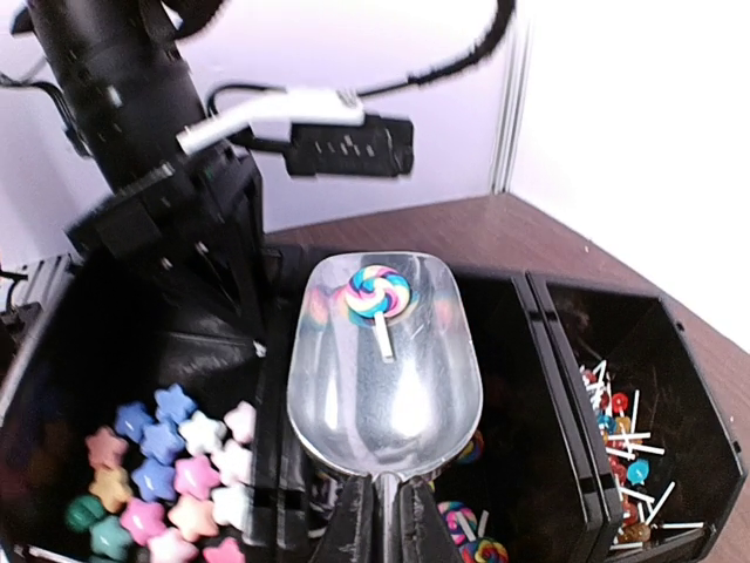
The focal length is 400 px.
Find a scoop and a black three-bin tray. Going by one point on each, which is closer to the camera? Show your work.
Scoop: at (394, 419), depth ≈ 12.1 cm
Black three-bin tray: at (115, 340), depth ≈ 18.3 cm
Comparison: 12.1 < 18.3
Answer: scoop
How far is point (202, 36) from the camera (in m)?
0.365
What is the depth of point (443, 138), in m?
0.616
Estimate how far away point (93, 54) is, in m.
0.108
